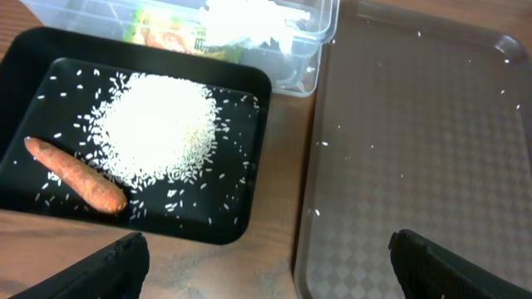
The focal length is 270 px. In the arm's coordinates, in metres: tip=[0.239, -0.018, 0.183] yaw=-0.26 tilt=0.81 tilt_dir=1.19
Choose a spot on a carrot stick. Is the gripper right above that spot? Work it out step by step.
Carrot stick: pixel (75, 176)
Spot straight below the gripper: (242, 245)
Gap right in the image ≈ -0.163 m
Gap up in the image ≈ 0.060 m
Image right, in the arm's axes = (cos(yaw), sin(yaw)) = (cos(-0.26), sin(-0.26)) = (0.966, -0.257)
Image up, in the arm's axes = (-sin(yaw), cos(yaw)) = (0.257, 0.966)
Move = gap right · image right + gap up · image up = -0.163 · (0.966, -0.257) + 0.060 · (0.257, 0.966) = (-0.142, 0.100) m
Target = tip + move = (0.239, -0.018) + (-0.142, 0.100) = (0.097, 0.082) m
Distance to move = √((-0.142)² + 0.100²) = 0.174 m
Lined up (within 0.02 m)? 0.174 ≥ 0.02, so no
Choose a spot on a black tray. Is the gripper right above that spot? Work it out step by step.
Black tray: pixel (237, 99)
Spot straight below the gripper: (242, 245)
Gap right in the image ≈ -0.012 m
Gap up in the image ≈ 0.165 m
Image right, in the arm's axes = (cos(yaw), sin(yaw)) = (cos(-0.26), sin(-0.26)) = (0.966, -0.257)
Image up, in the arm's axes = (-sin(yaw), cos(yaw)) = (0.257, 0.966)
Move = gap right · image right + gap up · image up = -0.012 · (0.966, -0.257) + 0.165 · (0.257, 0.966) = (0.031, 0.162) m
Target = tip + move = (0.239, -0.018) + (0.031, 0.162) = (0.270, 0.144) m
Distance to move = √(0.031² + 0.162²) = 0.165 m
Lined up (within 0.02 m)? 0.165 ≥ 0.02, so no
